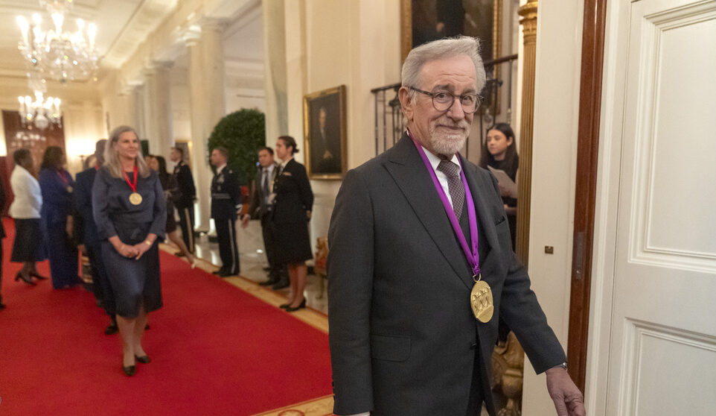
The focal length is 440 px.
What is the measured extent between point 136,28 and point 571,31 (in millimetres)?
13601

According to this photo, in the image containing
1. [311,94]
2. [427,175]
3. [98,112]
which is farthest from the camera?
[98,112]

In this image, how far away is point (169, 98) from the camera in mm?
13633

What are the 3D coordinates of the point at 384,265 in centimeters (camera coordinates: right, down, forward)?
(8, 16, 126)

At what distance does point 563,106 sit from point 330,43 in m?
3.90

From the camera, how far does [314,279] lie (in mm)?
6285

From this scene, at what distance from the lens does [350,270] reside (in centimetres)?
123

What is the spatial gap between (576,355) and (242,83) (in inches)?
664

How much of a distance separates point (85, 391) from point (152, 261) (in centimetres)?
98

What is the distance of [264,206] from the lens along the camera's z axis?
220 inches

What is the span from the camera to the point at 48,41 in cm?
765

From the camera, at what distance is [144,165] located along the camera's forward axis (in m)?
3.37

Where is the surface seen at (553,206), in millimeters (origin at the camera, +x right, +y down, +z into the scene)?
(931, -9, 2098)

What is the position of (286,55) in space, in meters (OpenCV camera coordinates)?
(-1.00, -2.15, 6.21)

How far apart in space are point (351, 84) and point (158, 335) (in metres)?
3.31

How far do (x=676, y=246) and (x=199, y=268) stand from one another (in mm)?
6833

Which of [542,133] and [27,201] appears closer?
[542,133]

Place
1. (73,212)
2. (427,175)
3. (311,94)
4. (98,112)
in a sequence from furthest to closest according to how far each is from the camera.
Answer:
(98,112) > (311,94) > (73,212) > (427,175)

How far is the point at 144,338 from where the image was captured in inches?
162

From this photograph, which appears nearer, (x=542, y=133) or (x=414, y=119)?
(x=414, y=119)

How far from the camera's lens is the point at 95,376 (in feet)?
10.9

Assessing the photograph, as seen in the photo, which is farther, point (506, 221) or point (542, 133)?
point (542, 133)

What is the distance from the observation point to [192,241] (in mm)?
8008
